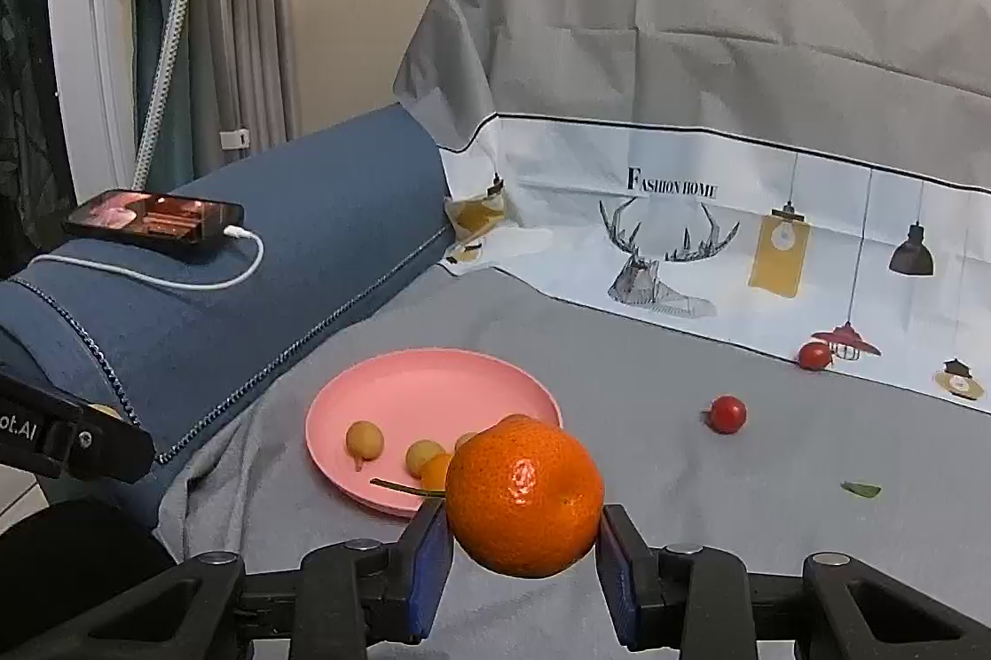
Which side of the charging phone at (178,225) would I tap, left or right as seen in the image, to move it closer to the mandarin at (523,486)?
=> left
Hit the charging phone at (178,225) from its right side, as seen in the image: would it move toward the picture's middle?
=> no
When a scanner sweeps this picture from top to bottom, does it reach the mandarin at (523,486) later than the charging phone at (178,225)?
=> yes
